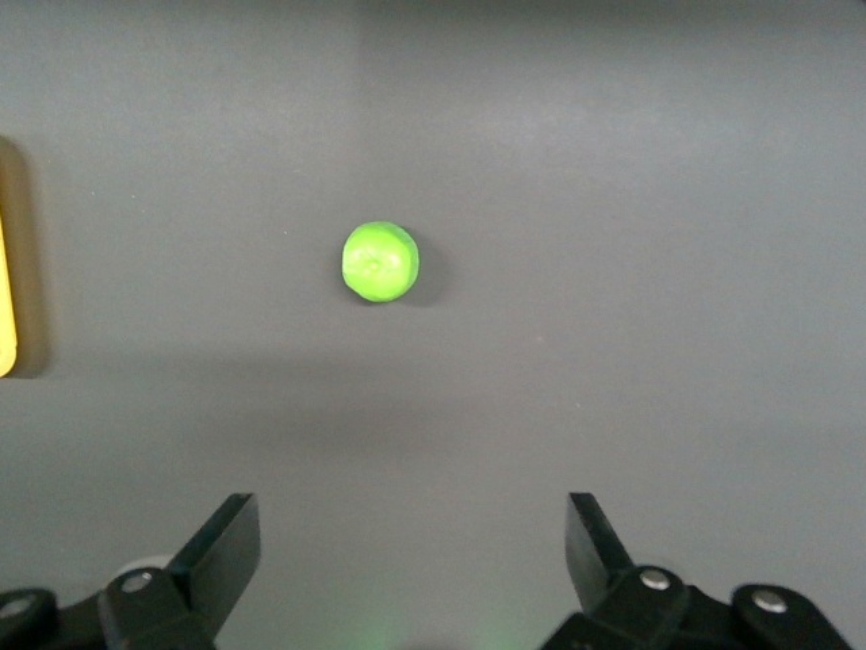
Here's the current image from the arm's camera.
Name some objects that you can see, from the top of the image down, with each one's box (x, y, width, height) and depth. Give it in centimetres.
green ball: [342, 222, 77, 80]; 47.4 cm
yellow object: [0, 223, 16, 153]; 55.3 cm

